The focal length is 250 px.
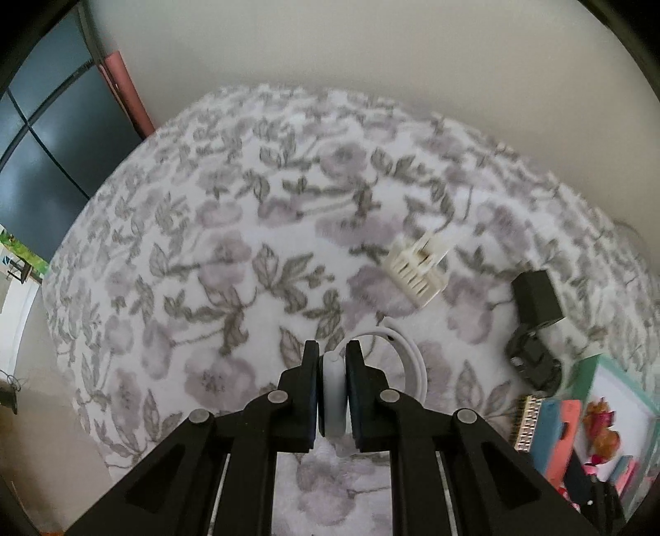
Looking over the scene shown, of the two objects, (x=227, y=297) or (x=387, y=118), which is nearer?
(x=227, y=297)

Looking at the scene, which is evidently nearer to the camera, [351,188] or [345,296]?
[345,296]

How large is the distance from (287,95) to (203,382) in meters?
0.508

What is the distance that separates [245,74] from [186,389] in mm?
694

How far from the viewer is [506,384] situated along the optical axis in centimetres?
16.8

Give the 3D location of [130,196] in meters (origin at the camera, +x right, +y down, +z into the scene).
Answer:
(-0.359, -0.157, 0.333)

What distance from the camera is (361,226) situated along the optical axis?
227mm

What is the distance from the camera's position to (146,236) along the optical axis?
28.0 centimetres

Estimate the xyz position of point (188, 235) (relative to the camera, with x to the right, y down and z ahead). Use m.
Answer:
(-0.168, -0.057, 0.267)

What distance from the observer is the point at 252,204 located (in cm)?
27.4

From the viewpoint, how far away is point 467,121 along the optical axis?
12.53 inches

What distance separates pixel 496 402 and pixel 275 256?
242 millimetres

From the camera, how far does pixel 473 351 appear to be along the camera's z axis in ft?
0.605

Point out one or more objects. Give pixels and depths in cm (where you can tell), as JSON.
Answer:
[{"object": "white ring", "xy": [406, 363]}, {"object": "patterned bar", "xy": [526, 420], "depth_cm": 14.1}, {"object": "black toy car", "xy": [534, 363], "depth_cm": 14.8}, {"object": "flowered cloth", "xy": [215, 264], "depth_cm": 24.2}, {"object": "black charger", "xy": [536, 297], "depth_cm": 16.7}, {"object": "cream hair clip", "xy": [417, 268], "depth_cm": 17.1}]

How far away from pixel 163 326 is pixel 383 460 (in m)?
0.242

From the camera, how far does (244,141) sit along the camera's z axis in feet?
1.109

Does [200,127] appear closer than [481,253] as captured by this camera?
No

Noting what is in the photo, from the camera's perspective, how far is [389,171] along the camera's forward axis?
27.4 cm
